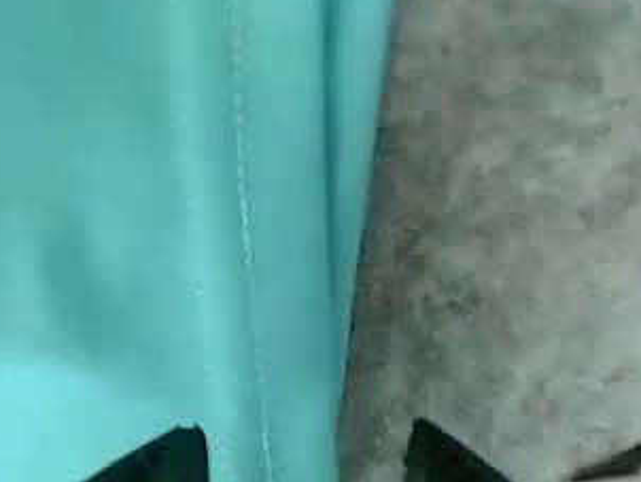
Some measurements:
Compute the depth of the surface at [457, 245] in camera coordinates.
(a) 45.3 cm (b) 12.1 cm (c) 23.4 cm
b
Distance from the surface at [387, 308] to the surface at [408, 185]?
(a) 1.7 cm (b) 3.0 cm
a
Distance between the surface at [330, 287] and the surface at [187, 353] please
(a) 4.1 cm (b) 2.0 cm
b
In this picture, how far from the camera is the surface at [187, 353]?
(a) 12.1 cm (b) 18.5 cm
a
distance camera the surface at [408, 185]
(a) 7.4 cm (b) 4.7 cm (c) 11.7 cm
c
